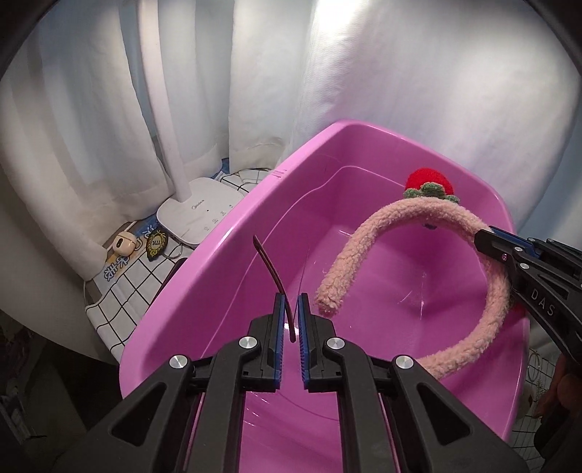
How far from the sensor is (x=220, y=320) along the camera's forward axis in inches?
6.14

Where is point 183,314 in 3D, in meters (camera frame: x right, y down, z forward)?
(-0.060, 0.041, 0.110)

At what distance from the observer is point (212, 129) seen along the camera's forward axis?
15.04 inches

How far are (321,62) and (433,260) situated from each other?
32.4 cm

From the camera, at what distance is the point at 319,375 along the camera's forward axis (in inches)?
2.61

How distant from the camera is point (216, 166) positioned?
1.430 feet

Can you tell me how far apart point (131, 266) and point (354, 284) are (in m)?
0.37

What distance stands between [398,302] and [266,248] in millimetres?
232

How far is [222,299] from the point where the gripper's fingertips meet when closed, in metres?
0.05

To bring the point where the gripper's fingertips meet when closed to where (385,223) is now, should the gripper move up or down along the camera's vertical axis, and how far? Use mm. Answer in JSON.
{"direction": "up", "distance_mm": 49}

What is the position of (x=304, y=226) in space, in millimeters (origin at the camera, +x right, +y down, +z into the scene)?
(15, -18, 252)

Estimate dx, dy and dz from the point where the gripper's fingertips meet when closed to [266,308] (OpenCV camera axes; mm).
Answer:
(-26, 36, 99)

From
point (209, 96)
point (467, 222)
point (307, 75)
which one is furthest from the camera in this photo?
point (209, 96)

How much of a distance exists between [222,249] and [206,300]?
0.03m

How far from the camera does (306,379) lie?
6.6cm

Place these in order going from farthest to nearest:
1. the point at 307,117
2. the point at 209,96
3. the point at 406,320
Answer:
the point at 209,96 → the point at 406,320 → the point at 307,117

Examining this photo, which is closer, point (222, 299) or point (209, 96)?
point (222, 299)

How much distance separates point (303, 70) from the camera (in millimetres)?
205

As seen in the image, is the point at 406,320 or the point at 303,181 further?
the point at 406,320

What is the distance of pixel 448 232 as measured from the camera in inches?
10.54

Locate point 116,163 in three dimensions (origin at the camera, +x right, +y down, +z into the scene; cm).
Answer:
(-28.4, -12.8, 26.2)

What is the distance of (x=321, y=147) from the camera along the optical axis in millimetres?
200

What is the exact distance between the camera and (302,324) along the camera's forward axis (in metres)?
0.10

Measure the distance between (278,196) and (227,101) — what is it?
0.34m

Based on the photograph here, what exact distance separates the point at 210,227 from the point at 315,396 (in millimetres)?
295

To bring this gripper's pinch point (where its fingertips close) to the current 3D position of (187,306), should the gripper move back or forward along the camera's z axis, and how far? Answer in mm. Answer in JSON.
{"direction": "back", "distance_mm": 20}

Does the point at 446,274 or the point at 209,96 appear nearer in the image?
the point at 446,274
